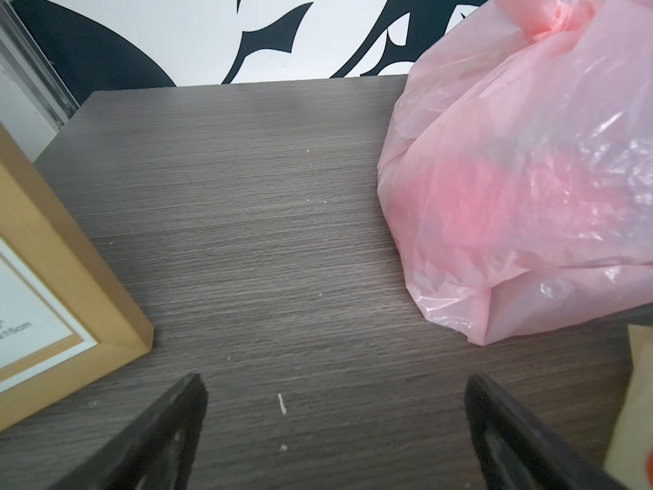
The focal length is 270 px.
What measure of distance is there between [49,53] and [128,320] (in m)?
0.410

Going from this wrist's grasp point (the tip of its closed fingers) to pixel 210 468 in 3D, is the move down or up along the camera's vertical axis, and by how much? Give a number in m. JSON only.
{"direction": "down", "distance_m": 0.050}

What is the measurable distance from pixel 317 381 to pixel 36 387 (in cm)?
13.7

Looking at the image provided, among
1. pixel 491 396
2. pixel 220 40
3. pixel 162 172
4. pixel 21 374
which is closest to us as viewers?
pixel 491 396

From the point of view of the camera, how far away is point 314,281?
18.9cm

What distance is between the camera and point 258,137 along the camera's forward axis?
30.2cm

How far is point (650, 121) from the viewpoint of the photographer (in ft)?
0.299

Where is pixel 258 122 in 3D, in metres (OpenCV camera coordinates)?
(-0.080, -0.137, 0.323)

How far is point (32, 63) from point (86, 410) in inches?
16.18

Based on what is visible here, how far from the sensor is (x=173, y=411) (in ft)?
0.264

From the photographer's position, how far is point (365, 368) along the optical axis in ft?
0.513

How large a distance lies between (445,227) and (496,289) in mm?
47

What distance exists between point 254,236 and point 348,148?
141 mm

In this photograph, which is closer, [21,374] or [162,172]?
[21,374]

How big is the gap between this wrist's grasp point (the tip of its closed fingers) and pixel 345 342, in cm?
7.0

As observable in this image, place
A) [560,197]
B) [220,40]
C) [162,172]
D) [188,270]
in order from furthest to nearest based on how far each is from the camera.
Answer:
1. [220,40]
2. [162,172]
3. [188,270]
4. [560,197]

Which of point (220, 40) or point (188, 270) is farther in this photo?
point (220, 40)

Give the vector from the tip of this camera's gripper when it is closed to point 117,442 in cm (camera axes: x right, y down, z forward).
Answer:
(-5.0, -0.4, -3.0)

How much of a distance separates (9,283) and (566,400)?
0.265 metres

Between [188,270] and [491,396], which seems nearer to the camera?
[491,396]

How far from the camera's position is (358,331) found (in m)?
0.169

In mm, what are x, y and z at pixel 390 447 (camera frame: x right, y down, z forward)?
(31, 92, 135)

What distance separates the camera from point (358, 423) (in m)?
0.141

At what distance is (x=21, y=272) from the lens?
109 mm

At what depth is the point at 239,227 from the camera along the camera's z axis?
220mm

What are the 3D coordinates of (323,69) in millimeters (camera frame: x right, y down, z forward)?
(-5, -240, 393)

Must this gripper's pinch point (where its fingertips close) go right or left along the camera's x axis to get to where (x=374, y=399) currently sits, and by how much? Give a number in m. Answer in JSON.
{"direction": "right", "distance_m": 0.025}
